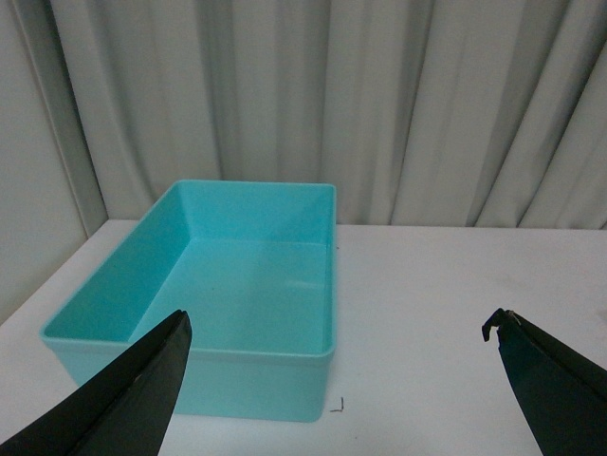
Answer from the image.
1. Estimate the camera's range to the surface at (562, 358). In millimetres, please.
~79 millimetres
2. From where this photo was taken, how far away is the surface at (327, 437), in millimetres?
~336 millimetres
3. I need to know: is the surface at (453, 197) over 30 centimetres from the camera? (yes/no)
yes
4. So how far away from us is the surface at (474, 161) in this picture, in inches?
~21.9 inches
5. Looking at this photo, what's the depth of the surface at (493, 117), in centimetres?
~52.3 centimetres
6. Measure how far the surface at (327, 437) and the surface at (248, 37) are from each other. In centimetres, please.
~46.1 centimetres
